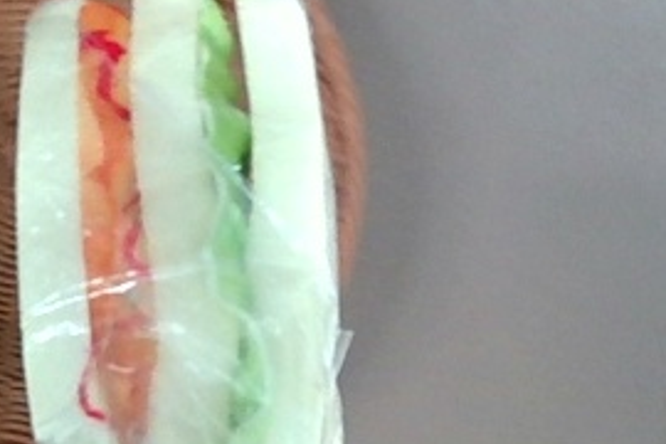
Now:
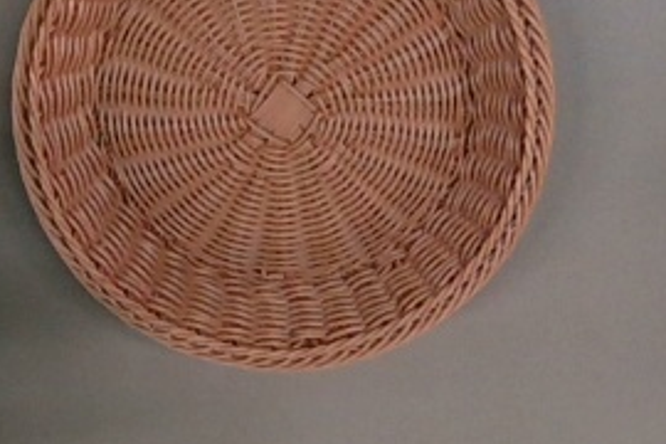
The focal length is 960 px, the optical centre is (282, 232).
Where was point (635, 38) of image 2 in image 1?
[489, 232]
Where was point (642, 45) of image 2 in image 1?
[495, 244]
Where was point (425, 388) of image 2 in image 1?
out of view
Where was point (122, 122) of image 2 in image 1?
out of view
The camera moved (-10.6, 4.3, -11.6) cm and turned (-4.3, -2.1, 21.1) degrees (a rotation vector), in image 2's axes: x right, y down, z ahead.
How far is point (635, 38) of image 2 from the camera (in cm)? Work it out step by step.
Same point in image 1: (489, 232)
Lens distortion: small
Corrected for the turn = (489, 232) rotated by (4.3, 2.1, -21.1) degrees = (499, 79)
Parallax in x = 499 − 635 = -136 px
Pixels from centre = 499 − 282 = 217 px
Depth = (focal length × move right − pixels from centre × move ahead) ÷ parallax = (960 × (-10.6) − 217 × (-11.6)) ÷ (-136) = (-10176 − (-2517.2)) ÷ (-136) = -7658.8 ÷ (-136) = 56.3 cm
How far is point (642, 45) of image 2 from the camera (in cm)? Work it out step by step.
Same point in image 1: (495, 244)
Lens distortion: small
Corrected for the turn = (495, 244) rotated by (4.3, 2.1, -21.1) degrees = (509, 88)
Parallax in x = 509 − 642 = -133 px
Pixels from centre = 509 − 282 = 227 px
Depth = (focal length × move right − pixels from centre × move ahead) ÷ parallax = (960 × (-10.6) − 227 × (-11.6)) ÷ (-133) = (-10176 − (-2633.2)) ÷ (-133) = -7542.8 ÷ (-133) = 56.7 cm
